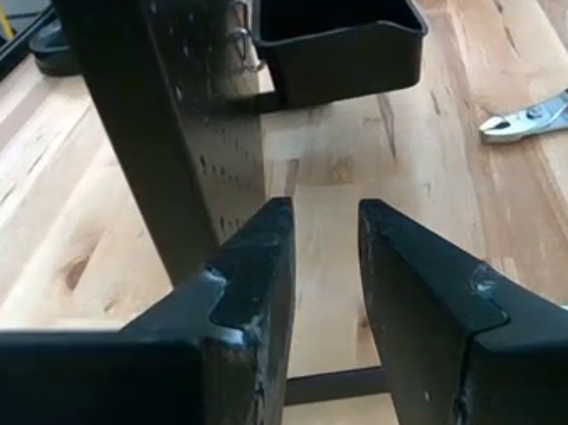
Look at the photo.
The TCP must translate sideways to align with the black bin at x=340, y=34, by 24 mm right.
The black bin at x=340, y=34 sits 330 mm from the camera.
